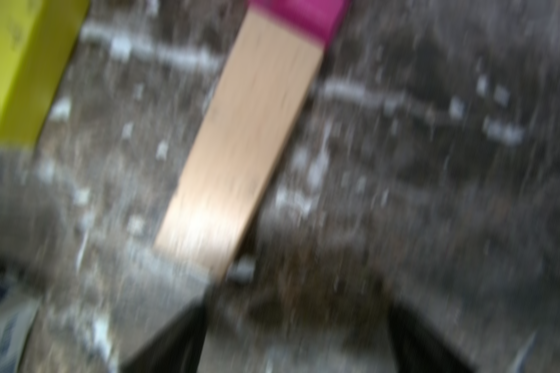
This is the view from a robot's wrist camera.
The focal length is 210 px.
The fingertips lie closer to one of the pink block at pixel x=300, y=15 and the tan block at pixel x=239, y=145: the tan block.
